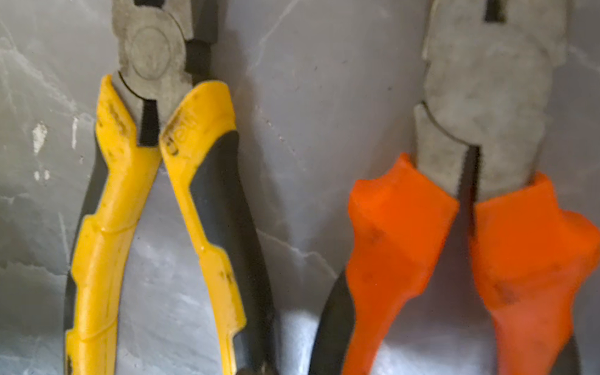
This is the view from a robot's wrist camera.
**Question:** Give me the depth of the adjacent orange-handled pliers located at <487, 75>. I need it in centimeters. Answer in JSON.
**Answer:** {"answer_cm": 8.0}

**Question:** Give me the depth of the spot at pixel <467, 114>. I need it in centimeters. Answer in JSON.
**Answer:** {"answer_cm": 8.2}

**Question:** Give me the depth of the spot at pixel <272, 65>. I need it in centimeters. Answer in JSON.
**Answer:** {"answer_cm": 10.8}

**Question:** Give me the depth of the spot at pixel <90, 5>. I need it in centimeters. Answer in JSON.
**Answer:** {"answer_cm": 11.7}

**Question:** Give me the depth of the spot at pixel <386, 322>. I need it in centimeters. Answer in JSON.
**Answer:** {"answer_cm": 9.3}

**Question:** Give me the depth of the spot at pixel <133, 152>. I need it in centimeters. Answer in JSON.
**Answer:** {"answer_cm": 10.2}

